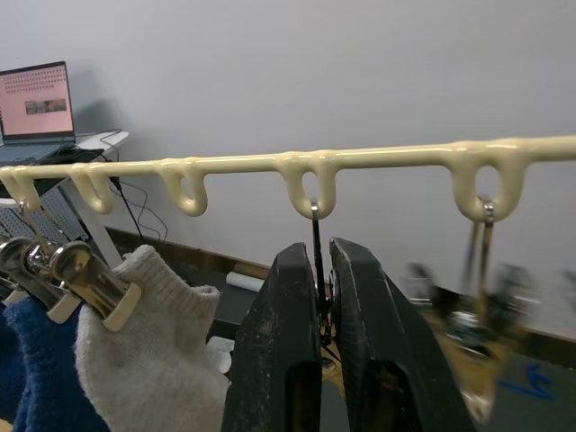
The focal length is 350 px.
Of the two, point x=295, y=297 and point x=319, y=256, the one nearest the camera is point x=295, y=297.
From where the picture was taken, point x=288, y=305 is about 6.9 cm away.
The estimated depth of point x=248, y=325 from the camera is 7.0 cm.
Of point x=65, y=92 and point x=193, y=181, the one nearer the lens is point x=193, y=181.
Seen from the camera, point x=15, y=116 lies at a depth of 104.2 cm.
